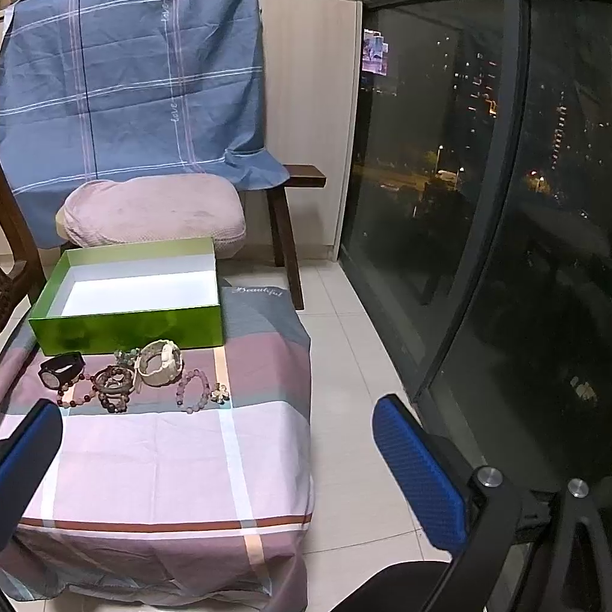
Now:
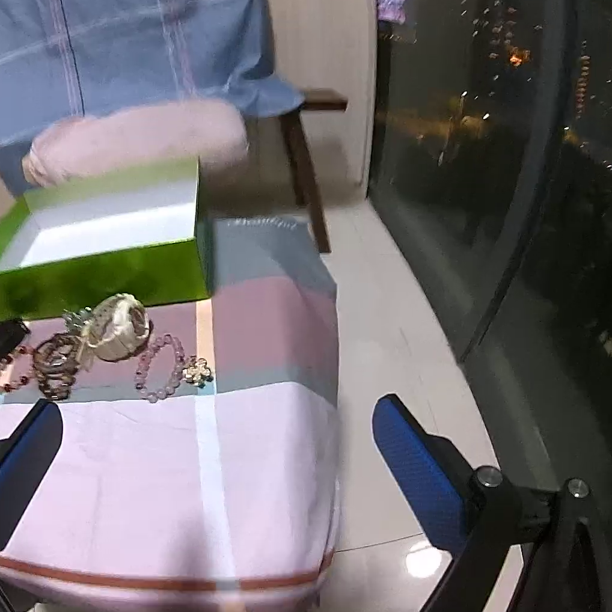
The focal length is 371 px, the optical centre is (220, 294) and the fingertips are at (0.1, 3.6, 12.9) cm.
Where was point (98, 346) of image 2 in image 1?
[149, 375]
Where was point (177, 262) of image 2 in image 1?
[201, 320]
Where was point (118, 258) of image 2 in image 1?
[158, 315]
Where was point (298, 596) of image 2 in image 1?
[293, 530]
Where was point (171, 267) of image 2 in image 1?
[195, 323]
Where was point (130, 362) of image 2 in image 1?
[170, 387]
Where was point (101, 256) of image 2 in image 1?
[143, 313]
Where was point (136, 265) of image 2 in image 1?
[171, 321]
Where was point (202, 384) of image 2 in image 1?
[223, 402]
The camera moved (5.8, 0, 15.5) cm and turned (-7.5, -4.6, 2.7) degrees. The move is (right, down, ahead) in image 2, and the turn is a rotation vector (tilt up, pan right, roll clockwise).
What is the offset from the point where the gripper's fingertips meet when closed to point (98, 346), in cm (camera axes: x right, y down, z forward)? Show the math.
In image 1: (149, 375)
Lens distortion: small
Corrected for the turn = (149, 375) rotated by (7.5, 4.6, -2.7) degrees = (183, 327)
Disparity in x = 183 - 98 = 85 px
Pixels from centre = 183 - 220 = -37 px
Depth = (focal length × move right - pixels from centre × move ahead) / disparity = (371 × 5.8 - (-37) × 15.5) / 85 = (2151.8 - (-573.5)) / 85 = 2725.3 / 85 = 32.1 cm
Right of the camera ≈ -11.1 cm
Down from the camera ≈ 4.7 cm
Offset = (right, down, depth) - fingertips = (-11.1, 4.7, 32.1) - (0.1, 3.6, 12.9) = (-11.2, 1.1, 19.2) cm
If I closed now, would that point be between the fingertips? no
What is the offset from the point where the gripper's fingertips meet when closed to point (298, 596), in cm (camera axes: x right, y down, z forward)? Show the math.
In image 1: (293, 530)
Lens distortion: too large to triangulate
Depth by eye ≈ 16.8 cm
Right of the camera ≈ 4.8 cm
Down from the camera ≈ 18.6 cm
Offset = (right, down, depth) - fingertips = (4.8, 18.6, 16.8) - (0.1, 3.6, 12.9) = (4.7, 15.0, 3.9) cm
If I closed now, would that point be between the fingertips? no
